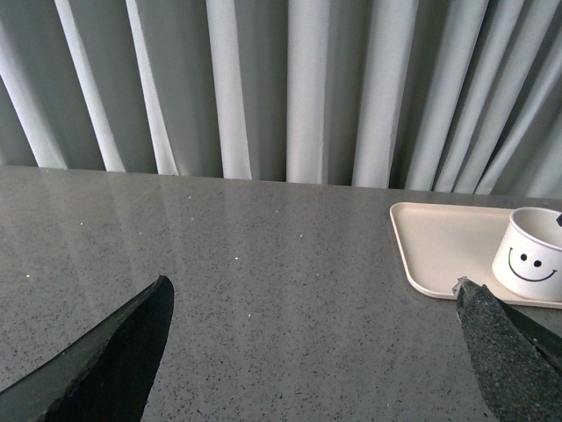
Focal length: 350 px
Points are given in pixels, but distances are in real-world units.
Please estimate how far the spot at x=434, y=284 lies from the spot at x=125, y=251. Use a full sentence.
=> The distance separating the spot at x=434, y=284 and the spot at x=125, y=251 is roughly 16.8 inches.
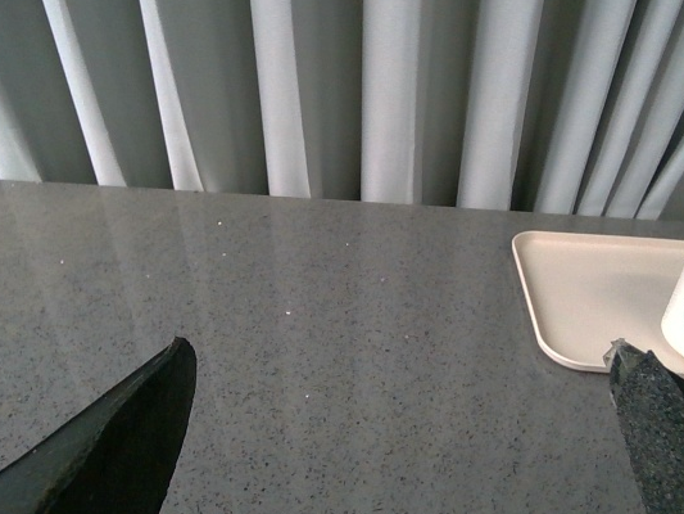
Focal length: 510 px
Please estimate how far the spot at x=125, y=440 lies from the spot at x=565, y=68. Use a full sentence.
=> The distance separating the spot at x=125, y=440 and the spot at x=565, y=68 is roughly 25.0 inches.
